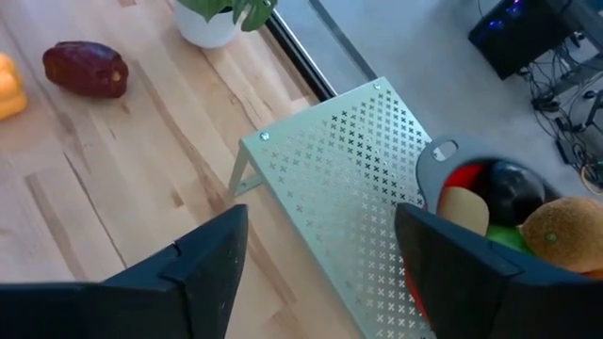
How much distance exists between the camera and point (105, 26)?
0.438 m

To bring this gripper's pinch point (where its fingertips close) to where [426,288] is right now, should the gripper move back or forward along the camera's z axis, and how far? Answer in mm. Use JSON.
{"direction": "back", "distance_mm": 22}

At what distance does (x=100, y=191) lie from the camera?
355mm

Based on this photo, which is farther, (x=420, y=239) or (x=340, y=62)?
(x=340, y=62)

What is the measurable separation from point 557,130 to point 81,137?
303.2 cm

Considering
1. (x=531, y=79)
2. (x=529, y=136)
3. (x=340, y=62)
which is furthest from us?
(x=531, y=79)

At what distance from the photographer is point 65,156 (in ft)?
1.167

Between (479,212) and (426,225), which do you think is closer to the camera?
(426,225)

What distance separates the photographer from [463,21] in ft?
8.352

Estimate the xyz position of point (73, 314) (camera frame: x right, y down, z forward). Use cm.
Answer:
(-2.7, 1.7, 3.6)

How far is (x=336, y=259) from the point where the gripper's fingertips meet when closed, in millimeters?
182

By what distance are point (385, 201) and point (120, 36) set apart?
0.433 metres

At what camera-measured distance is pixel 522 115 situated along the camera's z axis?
7.614 ft

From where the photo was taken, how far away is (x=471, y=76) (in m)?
2.284

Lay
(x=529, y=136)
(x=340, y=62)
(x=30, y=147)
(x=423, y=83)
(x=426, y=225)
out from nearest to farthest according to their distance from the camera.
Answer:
(x=426, y=225) → (x=30, y=147) → (x=340, y=62) → (x=423, y=83) → (x=529, y=136)

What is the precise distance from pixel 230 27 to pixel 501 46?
258.2 centimetres

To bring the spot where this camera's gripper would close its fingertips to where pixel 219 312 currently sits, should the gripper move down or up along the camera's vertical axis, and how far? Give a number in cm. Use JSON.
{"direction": "down", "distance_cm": 1.9}

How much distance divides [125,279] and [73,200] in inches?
14.09

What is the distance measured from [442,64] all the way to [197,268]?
8.238 feet

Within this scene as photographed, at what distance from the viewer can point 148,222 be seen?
1.180ft

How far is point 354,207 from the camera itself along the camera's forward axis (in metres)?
0.305

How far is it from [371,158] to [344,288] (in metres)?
0.140

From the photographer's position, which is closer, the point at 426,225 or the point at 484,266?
the point at 484,266

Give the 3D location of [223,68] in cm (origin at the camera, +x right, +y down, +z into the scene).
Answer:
(-12.0, -15.5, 48.1)

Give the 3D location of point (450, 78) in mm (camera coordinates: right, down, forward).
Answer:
(1078, -631, 2185)

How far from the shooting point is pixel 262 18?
377 millimetres

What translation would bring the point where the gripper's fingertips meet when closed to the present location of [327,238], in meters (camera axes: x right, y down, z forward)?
(0.014, 0.047, 0.173)
